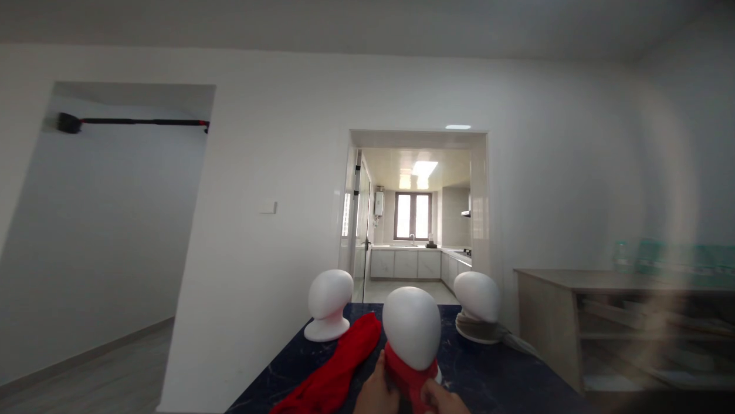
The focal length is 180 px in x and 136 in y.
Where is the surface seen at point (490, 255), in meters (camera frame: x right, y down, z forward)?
(0.722, 0.377, 0.971)

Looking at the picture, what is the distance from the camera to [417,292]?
0.502m

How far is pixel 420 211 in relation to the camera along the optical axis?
4.613 m

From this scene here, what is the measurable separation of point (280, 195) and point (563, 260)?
1710 millimetres

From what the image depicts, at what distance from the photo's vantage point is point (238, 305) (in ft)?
3.526

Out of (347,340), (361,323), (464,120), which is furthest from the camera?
(464,120)

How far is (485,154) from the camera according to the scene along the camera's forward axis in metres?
1.036

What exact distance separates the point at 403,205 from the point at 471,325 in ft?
13.832

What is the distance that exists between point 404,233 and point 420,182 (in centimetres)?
171.1

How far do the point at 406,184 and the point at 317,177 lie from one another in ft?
12.243

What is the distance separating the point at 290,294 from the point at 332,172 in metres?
0.927

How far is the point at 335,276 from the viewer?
75.1cm

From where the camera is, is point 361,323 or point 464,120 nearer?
point 361,323

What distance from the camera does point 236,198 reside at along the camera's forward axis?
3.926 feet

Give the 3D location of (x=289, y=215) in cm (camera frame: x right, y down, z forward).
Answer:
(-43.1, 6.8, 112.3)

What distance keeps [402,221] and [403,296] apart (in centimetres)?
444.5

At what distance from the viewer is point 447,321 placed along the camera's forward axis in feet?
2.403

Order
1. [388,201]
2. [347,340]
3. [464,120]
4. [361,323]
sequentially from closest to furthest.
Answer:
[347,340], [361,323], [464,120], [388,201]

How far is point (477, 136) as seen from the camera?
1.046 m

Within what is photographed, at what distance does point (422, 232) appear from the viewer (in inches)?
176.60

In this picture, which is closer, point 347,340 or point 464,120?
point 347,340

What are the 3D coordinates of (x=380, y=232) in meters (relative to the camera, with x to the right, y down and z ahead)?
(0.319, 0.790, 4.309)

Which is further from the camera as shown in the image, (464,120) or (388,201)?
(388,201)
